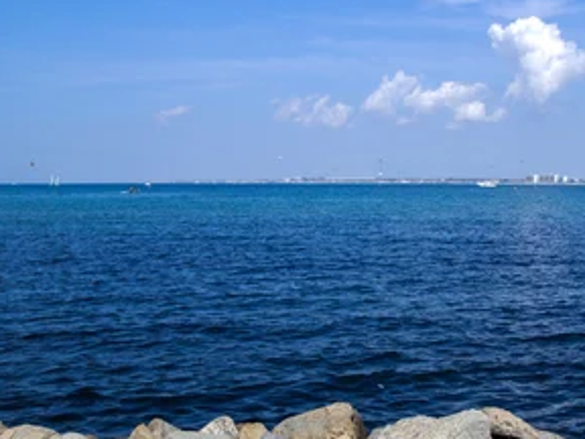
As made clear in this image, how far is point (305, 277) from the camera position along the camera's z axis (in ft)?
154

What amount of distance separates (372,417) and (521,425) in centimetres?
641

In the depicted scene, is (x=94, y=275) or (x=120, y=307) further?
(x=94, y=275)

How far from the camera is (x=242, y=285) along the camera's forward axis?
4385 cm

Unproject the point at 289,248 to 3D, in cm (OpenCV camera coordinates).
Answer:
(-18, 222, 6472)

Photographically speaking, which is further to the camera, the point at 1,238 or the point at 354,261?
the point at 1,238

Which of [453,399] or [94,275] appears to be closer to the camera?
[453,399]

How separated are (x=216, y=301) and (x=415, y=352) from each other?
515 inches

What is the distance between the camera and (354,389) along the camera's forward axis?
24.1 meters

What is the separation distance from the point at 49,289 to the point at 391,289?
53.9 feet

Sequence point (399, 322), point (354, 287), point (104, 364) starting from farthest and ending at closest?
point (354, 287)
point (399, 322)
point (104, 364)

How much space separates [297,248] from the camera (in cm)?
6467

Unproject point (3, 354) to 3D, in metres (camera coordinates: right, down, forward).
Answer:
(-9.34, 4.42, 28.89)

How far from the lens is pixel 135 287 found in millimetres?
43668

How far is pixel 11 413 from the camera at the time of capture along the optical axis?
22867 millimetres

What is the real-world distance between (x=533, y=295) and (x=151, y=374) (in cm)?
2076

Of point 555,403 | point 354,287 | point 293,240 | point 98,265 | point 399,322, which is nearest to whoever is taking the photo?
point 555,403

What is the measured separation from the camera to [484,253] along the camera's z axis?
62.0 m

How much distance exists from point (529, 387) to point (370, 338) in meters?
7.60

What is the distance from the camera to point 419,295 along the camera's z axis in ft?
132

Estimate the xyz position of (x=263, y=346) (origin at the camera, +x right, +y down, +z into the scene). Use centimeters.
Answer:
(-98, 431, 2934)

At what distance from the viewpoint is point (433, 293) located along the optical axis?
40879mm

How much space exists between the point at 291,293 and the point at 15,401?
61.4 ft
